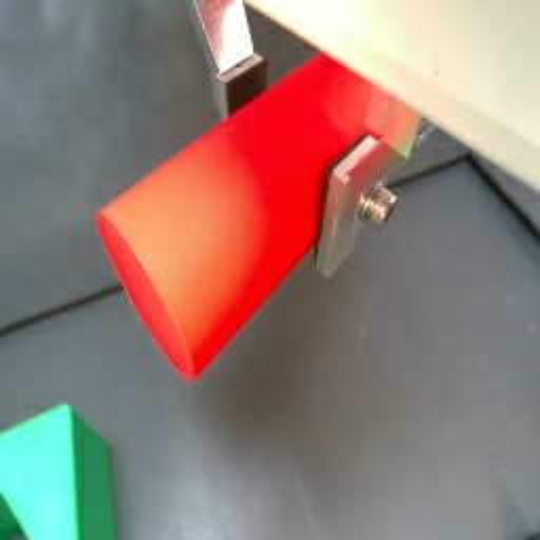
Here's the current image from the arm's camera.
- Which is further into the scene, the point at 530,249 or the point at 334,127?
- the point at 530,249
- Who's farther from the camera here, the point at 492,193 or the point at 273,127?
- the point at 492,193
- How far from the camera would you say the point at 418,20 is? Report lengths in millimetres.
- 60 mm
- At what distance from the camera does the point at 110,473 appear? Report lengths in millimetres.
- 193 mm
